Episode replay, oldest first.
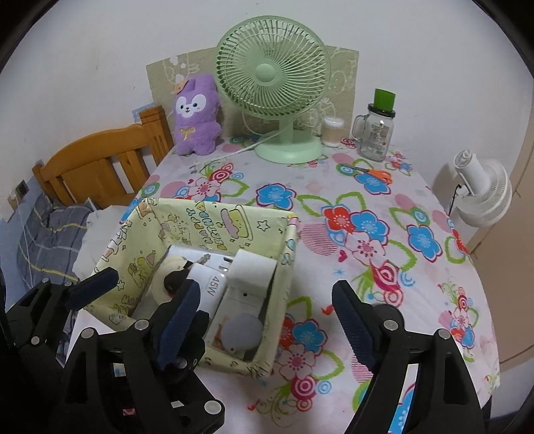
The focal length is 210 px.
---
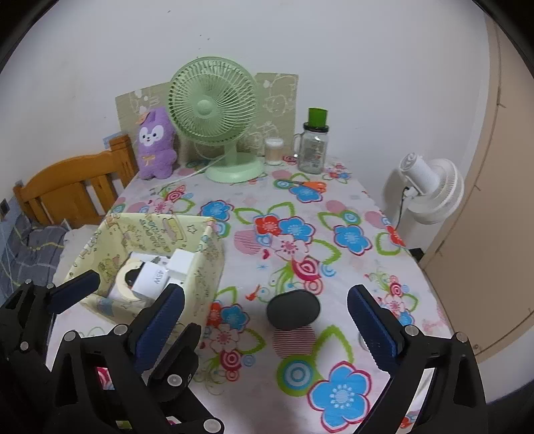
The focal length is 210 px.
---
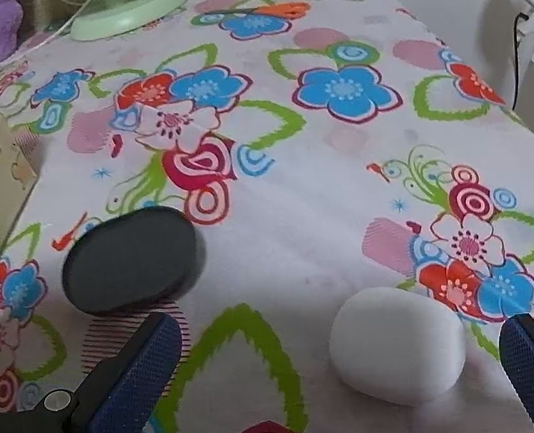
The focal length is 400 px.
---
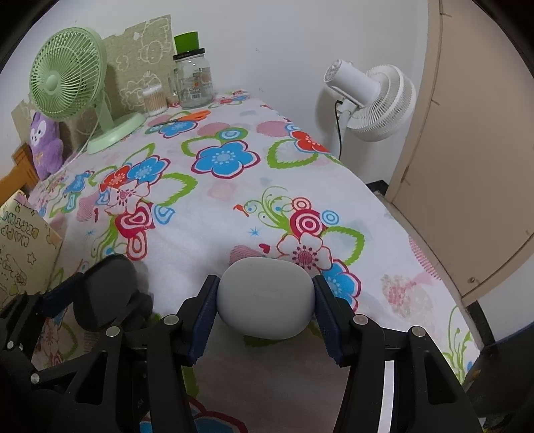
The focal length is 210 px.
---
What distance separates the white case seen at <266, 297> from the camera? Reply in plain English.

About 102 millimetres.

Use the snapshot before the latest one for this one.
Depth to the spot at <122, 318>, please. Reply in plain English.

Roughly 179 millimetres from the viewpoint.

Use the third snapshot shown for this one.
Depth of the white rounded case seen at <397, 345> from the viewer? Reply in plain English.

Roughly 138 millimetres.

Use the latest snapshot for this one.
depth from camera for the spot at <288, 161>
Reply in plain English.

About 221 millimetres from the camera.

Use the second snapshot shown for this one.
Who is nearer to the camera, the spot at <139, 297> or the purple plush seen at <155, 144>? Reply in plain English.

Should be the spot at <139, 297>.

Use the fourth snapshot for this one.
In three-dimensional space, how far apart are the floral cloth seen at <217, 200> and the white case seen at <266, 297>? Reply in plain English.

My estimate is 113 millimetres.

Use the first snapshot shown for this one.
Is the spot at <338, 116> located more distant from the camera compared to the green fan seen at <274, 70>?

Yes.

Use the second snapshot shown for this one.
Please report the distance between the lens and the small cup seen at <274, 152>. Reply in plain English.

The camera is 581 millimetres from the small cup seen at <274, 152>.

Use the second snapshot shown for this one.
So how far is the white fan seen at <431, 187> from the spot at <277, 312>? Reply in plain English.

About 713 millimetres.

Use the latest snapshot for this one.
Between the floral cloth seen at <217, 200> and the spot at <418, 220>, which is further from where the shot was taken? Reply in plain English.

The spot at <418, 220> is the farther one.

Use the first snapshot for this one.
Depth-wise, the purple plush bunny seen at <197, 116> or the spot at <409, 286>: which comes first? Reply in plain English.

The spot at <409, 286> sits closer.

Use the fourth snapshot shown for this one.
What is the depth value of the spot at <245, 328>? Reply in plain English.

Depth: 98 millimetres.

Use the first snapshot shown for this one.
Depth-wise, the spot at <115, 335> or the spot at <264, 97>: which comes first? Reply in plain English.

the spot at <115, 335>

